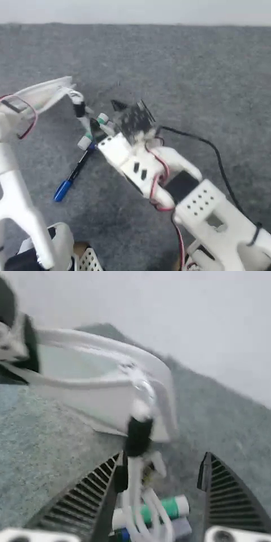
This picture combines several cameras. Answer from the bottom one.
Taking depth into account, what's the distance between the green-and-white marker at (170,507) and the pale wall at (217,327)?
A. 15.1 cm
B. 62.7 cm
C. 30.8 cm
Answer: C. 30.8 cm
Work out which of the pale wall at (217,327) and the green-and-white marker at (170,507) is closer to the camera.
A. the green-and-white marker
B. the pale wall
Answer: A. the green-and-white marker
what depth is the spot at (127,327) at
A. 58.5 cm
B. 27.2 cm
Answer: A. 58.5 cm
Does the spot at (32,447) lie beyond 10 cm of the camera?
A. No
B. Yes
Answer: B. Yes
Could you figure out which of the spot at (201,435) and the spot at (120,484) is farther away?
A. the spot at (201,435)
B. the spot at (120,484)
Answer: A. the spot at (201,435)
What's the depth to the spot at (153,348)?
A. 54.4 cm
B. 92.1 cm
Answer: A. 54.4 cm
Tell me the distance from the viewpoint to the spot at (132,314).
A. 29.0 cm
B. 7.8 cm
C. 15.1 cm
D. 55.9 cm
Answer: D. 55.9 cm
